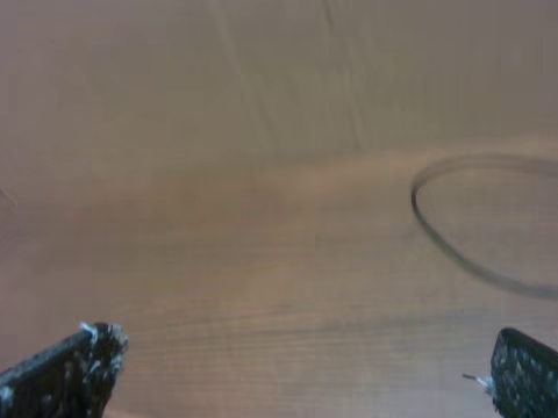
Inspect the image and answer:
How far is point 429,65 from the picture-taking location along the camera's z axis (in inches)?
16.62

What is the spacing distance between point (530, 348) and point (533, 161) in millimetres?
389

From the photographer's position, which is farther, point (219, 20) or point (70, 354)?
point (219, 20)

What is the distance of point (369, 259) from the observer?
1.202 feet

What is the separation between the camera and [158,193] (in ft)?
1.971

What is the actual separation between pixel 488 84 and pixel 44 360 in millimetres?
479

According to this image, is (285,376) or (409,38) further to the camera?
(409,38)

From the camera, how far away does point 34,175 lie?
79.0 cm

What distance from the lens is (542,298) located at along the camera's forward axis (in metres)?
0.278

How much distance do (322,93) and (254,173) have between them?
14.9 cm

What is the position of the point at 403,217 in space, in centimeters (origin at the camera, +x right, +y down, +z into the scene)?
(13.3, 0.9, 39.1)

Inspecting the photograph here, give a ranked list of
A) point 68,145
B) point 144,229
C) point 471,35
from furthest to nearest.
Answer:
point 68,145
point 144,229
point 471,35

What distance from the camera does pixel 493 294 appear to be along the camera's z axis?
295 millimetres

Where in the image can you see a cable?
(419, 209)

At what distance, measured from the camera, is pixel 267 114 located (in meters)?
0.535

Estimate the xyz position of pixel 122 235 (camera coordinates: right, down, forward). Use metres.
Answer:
(-0.217, 0.037, 0.547)

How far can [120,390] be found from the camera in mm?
356

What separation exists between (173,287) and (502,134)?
1.399 feet
